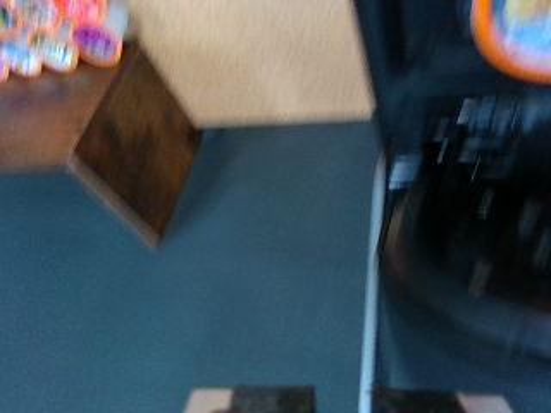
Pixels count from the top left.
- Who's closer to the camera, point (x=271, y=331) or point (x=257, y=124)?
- point (x=271, y=331)
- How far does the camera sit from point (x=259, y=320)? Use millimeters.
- 464 millimetres
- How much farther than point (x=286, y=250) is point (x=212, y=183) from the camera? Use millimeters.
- 93 millimetres
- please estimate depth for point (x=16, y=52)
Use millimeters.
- 536 millimetres
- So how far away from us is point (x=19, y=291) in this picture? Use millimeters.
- 579 millimetres
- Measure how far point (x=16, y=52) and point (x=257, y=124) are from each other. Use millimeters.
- 262 millimetres
